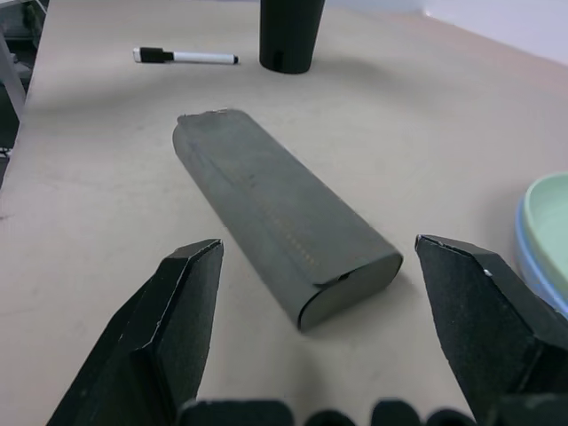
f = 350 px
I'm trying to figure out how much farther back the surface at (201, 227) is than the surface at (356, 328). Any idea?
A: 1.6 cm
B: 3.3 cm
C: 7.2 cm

B: 3.3 cm

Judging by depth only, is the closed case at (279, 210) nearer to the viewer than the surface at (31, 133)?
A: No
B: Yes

B: Yes

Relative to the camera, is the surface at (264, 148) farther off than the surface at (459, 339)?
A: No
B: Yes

B: Yes

